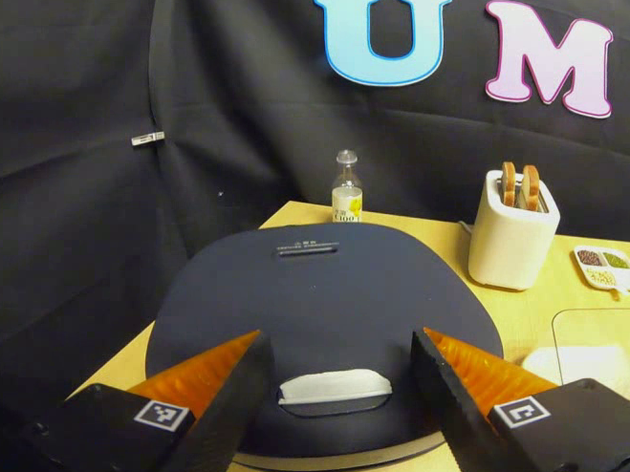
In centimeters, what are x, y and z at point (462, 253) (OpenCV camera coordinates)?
(29.4, 4.6, 56.3)

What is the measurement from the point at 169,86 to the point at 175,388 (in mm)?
959

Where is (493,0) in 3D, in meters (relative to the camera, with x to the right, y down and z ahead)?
(0.404, -0.609, 0.403)

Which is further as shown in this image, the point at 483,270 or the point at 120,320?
the point at 120,320

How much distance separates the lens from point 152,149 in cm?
80.6

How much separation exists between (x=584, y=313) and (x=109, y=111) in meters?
1.18

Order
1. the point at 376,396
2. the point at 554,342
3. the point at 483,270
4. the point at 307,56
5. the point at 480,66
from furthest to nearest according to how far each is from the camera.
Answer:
the point at 307,56, the point at 480,66, the point at 483,270, the point at 554,342, the point at 376,396

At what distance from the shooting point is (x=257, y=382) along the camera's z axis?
0.13m

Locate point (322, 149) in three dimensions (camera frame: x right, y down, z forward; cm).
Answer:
(1.8, -25.5, 76.5)

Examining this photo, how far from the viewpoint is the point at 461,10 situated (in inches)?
17.88

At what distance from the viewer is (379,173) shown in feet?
2.47

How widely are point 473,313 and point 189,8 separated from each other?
108.0cm

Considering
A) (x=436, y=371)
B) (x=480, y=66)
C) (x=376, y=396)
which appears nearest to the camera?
(x=436, y=371)

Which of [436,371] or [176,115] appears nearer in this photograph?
[436,371]

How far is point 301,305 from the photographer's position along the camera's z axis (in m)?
0.19

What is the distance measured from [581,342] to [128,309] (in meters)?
1.08

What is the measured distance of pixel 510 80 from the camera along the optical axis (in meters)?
0.51

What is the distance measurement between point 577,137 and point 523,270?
0.45 metres

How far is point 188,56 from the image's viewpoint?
28.16 inches

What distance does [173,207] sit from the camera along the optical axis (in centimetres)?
90.5

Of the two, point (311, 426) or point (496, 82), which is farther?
point (496, 82)

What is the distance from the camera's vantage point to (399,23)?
52.8 cm

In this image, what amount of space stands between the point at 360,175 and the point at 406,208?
0.16m
